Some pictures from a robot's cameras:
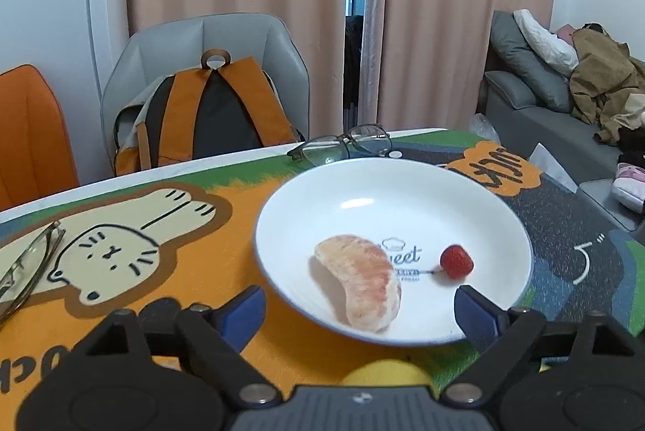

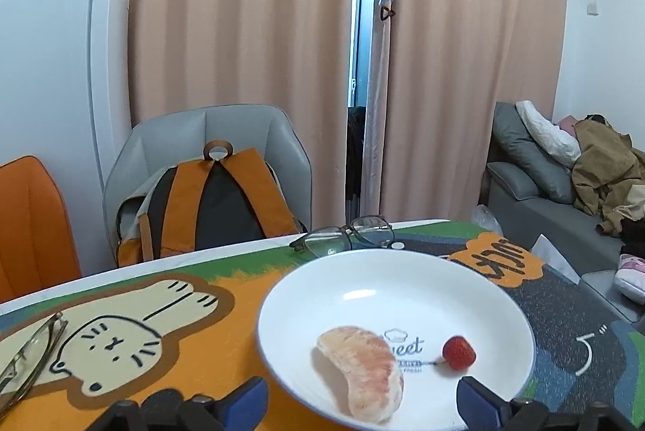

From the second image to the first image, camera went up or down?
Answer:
down
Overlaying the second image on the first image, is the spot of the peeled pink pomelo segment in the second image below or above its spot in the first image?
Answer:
below
